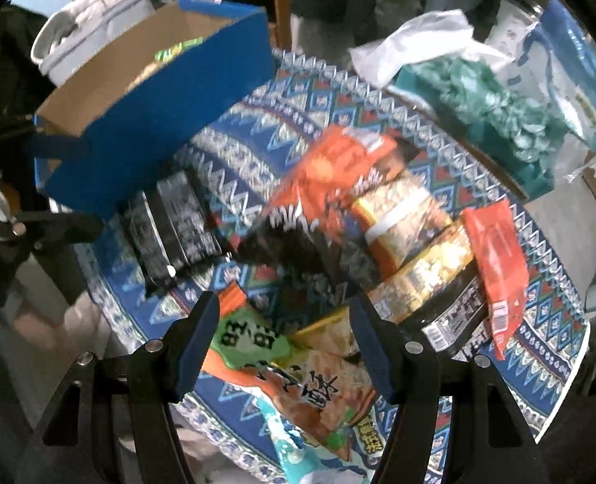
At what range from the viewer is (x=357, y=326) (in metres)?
0.11

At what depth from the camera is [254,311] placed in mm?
185

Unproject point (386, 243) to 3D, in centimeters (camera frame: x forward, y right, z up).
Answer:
(20.4, 7.5, -0.2)

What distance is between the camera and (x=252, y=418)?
0.576 ft

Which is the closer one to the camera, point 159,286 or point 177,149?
point 159,286

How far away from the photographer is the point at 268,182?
24.1 cm

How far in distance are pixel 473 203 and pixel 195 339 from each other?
0.954 feet

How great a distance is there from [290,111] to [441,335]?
27.4cm

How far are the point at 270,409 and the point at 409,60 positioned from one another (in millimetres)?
490

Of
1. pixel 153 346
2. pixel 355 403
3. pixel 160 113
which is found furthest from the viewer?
pixel 160 113

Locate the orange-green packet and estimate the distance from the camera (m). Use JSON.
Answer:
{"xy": [294, 370], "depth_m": 0.143}

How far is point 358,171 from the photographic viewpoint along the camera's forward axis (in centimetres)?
18.0

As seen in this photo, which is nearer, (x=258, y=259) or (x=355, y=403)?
(x=355, y=403)

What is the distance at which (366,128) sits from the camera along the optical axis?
0.849ft

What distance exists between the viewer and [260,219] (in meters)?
0.19

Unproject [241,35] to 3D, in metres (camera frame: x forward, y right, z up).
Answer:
(0.199, -0.057, 0.223)

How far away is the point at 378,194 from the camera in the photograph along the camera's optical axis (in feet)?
0.67

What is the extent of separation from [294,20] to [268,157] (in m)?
0.56
